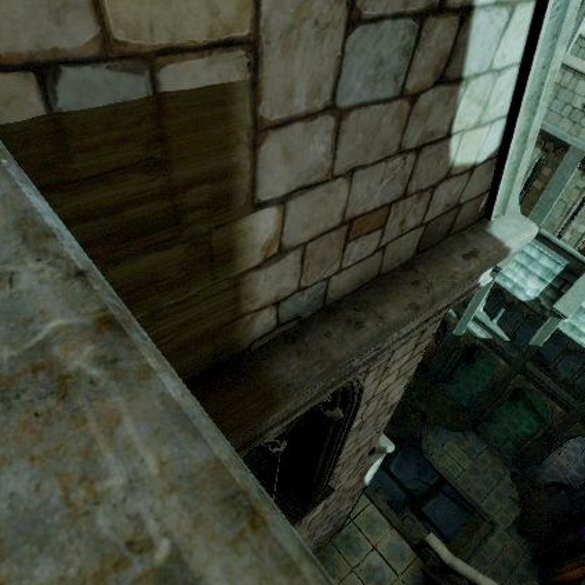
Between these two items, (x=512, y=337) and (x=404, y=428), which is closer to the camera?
(x=512, y=337)

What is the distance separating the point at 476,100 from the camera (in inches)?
98.9

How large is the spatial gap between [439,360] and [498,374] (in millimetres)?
3277

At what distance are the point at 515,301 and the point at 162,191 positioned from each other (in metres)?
20.1

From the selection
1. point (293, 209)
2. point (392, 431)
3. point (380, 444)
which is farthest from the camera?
point (392, 431)

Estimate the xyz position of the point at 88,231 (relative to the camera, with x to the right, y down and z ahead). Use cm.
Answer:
(-65, -19, 153)

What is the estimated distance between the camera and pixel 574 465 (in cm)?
2191

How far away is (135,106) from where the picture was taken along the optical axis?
53.9 inches

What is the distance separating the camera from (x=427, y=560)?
1314cm

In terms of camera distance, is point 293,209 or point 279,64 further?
point 293,209

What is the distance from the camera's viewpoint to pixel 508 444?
22.5 m

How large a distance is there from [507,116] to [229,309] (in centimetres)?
223

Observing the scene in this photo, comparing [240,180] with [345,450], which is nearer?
[240,180]

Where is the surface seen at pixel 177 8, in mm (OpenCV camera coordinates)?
(-301, -757, 1286)

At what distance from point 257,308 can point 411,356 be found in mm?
3547

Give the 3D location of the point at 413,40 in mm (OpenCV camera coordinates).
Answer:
(520, -1056, 1907)

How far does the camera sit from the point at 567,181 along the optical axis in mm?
16117

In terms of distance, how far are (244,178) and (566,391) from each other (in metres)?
21.0

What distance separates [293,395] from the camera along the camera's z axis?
255 centimetres

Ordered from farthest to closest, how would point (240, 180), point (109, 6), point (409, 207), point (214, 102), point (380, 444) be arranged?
point (380, 444), point (409, 207), point (240, 180), point (214, 102), point (109, 6)

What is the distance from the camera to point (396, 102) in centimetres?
209

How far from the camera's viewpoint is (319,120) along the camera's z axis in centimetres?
186

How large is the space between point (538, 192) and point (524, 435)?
13.6 meters
